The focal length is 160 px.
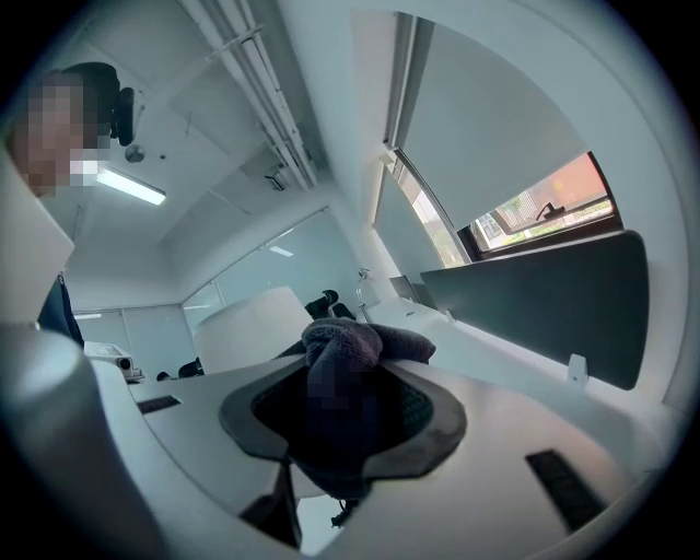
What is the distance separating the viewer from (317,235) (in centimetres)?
263.2

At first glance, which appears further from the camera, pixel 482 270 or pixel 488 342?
pixel 488 342

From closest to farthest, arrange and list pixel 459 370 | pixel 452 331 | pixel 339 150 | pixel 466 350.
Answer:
pixel 459 370 < pixel 466 350 < pixel 452 331 < pixel 339 150

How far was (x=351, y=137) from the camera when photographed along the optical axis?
0.86m

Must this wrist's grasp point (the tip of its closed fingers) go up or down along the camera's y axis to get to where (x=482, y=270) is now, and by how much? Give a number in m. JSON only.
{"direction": "up", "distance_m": 0.066}

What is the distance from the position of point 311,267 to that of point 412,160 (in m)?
2.14

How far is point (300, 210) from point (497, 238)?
2693 mm

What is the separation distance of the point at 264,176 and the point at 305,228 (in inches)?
54.01

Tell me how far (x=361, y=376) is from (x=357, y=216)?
97.33 inches

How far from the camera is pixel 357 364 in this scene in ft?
0.26

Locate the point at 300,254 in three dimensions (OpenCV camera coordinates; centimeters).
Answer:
(-79.1, -35.5, 263.1)

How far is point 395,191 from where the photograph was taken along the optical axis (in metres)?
1.09

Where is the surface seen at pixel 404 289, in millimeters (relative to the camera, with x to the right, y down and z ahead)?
(518, 124, 1487)

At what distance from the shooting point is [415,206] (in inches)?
37.76

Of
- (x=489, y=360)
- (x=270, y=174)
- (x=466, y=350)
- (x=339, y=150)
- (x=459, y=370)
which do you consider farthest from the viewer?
(x=270, y=174)

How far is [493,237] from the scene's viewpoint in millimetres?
750

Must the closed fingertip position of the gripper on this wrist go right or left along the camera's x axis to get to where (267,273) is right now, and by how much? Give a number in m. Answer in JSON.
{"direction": "left", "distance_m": 1.369}

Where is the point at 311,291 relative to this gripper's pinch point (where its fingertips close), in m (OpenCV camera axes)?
(-0.592, 0.197, 2.494)

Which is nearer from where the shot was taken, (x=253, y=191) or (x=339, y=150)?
(x=339, y=150)

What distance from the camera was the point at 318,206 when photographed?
104.01 inches

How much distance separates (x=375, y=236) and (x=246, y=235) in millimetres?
2269

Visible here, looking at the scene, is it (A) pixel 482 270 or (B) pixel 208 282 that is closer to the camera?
(A) pixel 482 270

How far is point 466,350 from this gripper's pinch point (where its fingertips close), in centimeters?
55.5

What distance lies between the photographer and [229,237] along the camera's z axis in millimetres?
2655

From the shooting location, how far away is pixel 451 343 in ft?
1.75

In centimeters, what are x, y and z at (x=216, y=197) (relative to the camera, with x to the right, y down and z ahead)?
(-269.3, -159.9, 263.3)

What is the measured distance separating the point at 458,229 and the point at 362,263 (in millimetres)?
1871
